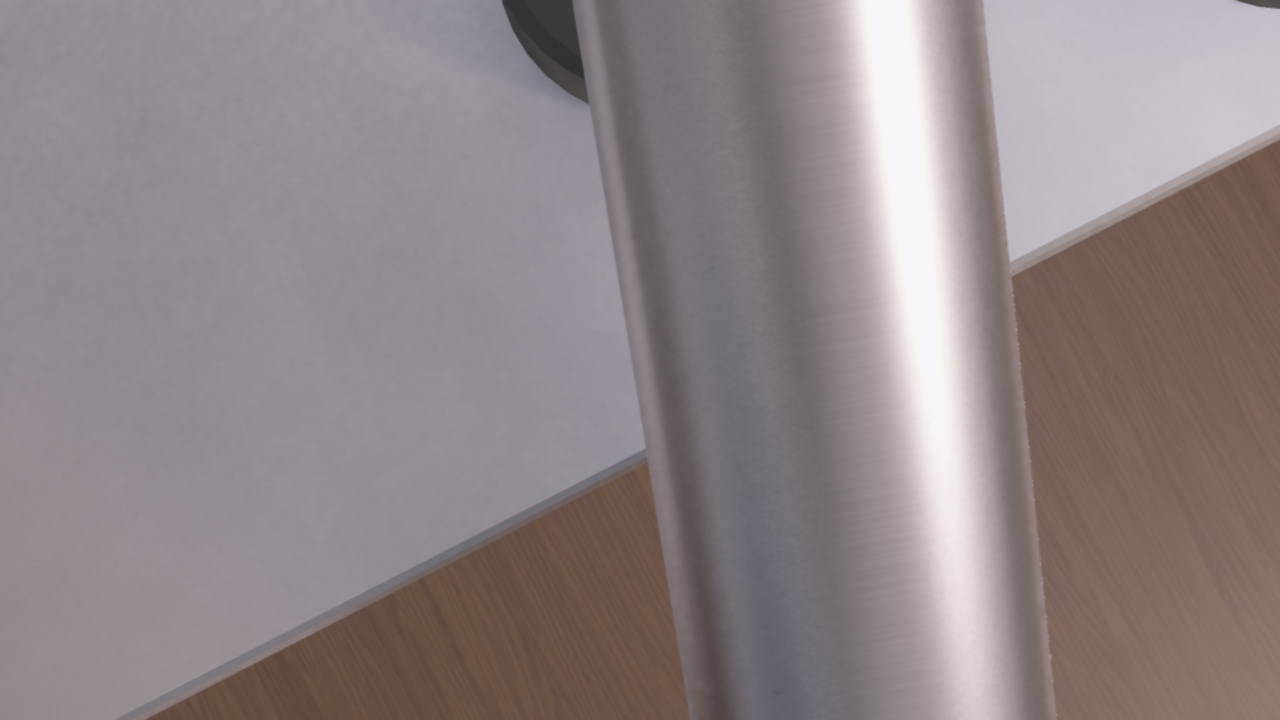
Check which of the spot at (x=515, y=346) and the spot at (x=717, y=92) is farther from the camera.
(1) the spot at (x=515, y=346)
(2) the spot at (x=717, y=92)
(1) the spot at (x=515, y=346)
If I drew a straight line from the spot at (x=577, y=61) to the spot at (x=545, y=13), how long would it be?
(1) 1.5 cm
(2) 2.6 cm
(1) 1.5 cm
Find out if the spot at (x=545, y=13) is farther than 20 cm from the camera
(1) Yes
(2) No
(1) Yes
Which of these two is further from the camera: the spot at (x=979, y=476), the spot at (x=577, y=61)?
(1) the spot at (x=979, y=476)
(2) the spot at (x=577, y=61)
(2) the spot at (x=577, y=61)
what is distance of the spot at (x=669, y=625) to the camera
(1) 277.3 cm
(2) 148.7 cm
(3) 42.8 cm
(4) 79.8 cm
(2) 148.7 cm
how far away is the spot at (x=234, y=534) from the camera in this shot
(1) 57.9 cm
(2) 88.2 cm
(1) 57.9 cm
